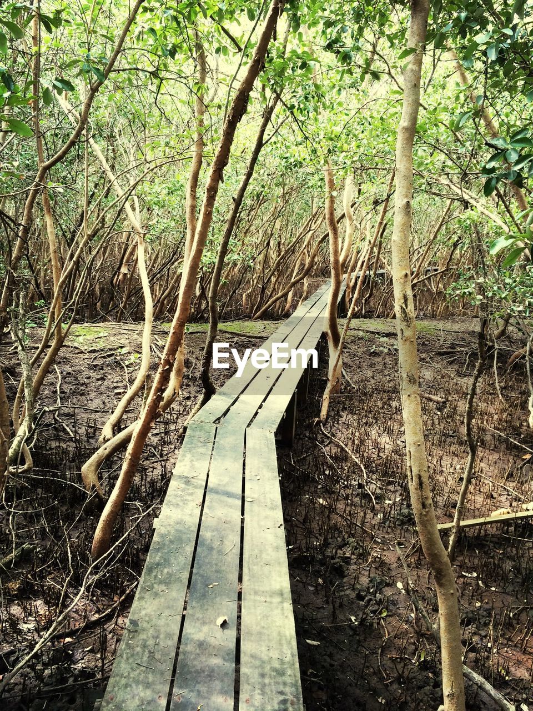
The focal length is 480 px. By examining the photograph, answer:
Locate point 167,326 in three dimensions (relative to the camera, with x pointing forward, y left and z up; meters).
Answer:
(7.38, 1.50, 0.44)

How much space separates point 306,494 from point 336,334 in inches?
93.7

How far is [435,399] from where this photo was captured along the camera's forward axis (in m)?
6.64

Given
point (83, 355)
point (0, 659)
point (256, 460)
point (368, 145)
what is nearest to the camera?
point (0, 659)

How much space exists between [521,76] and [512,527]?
326 cm

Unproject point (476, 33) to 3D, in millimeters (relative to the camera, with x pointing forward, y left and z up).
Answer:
(2057, -889, 1365)

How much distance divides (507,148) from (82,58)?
1839 mm

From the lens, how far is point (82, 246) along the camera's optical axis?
3113 mm

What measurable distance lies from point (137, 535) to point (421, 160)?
4.12 metres

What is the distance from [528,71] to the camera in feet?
6.90

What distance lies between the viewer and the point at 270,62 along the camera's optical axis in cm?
289

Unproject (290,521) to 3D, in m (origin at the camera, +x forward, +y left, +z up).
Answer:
(3.74, -0.19, -1.28)

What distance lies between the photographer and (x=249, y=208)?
373 inches

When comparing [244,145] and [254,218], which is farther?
[254,218]

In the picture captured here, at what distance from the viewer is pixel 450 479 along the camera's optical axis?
4.61 metres

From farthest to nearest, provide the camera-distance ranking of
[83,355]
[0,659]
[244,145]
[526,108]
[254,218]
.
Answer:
[254,218] → [244,145] → [83,355] → [526,108] → [0,659]

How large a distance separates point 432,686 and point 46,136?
549cm

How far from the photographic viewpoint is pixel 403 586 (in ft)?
10.3

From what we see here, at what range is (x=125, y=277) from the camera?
27.8 ft

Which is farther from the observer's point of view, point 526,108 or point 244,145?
point 244,145

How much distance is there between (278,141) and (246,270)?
536 cm

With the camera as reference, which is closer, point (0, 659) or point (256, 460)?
point (0, 659)

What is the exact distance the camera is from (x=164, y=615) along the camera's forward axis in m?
1.66
